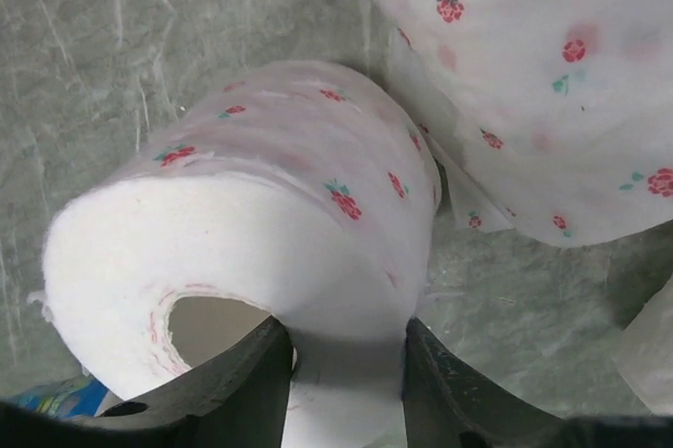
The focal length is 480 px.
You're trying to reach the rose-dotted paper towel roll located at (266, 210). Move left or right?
Left.
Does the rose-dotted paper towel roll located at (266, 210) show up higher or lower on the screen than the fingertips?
Higher.
